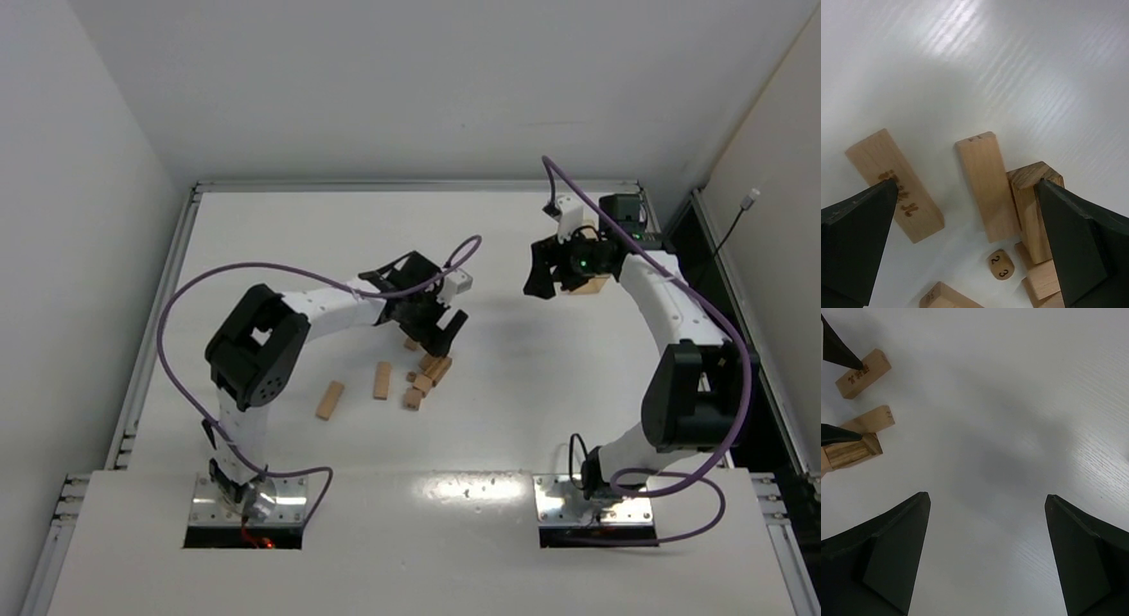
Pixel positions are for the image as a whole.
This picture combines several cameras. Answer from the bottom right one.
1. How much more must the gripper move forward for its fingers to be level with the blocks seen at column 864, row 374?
214 millimeters
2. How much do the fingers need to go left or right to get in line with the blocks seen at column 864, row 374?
154 millimeters left
